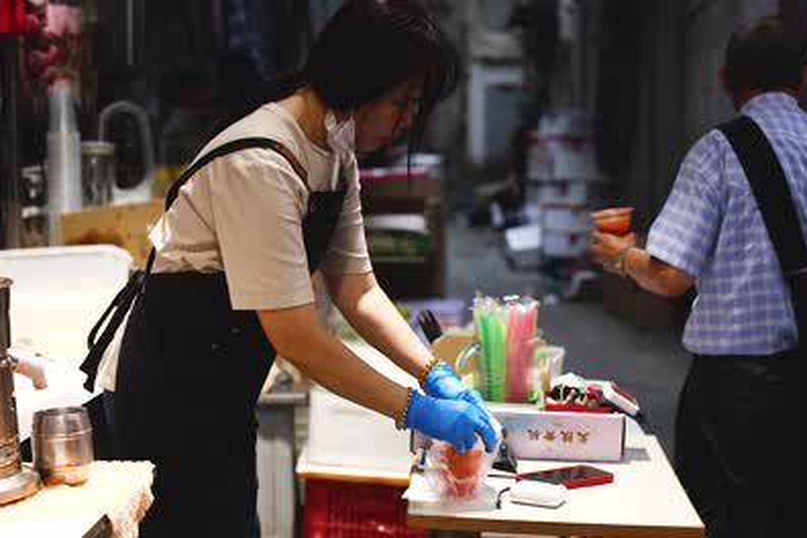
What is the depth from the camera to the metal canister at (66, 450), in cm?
169.2
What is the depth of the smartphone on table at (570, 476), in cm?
227.0
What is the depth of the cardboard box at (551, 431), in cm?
240.0
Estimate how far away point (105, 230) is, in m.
3.845
